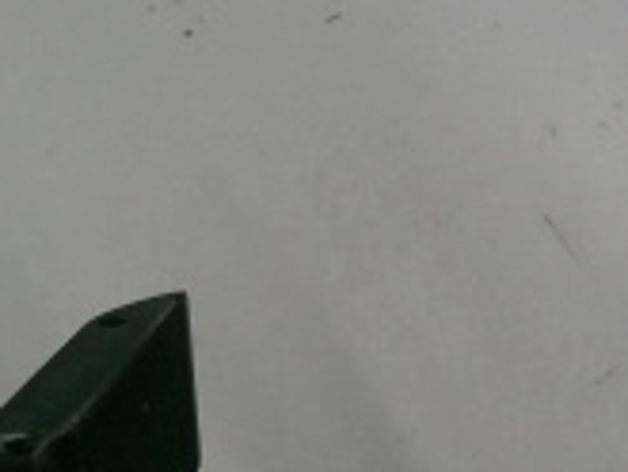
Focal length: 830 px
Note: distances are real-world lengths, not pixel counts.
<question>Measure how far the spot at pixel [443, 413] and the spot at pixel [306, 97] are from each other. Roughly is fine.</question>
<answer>About 9 centimeters</answer>
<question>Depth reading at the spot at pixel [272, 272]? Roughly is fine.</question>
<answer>About 22 centimeters</answer>
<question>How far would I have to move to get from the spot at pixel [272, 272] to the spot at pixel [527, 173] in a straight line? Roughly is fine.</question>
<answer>About 8 centimeters</answer>
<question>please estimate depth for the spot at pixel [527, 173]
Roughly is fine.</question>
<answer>About 23 centimeters</answer>
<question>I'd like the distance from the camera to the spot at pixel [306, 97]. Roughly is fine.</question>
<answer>About 23 centimeters</answer>
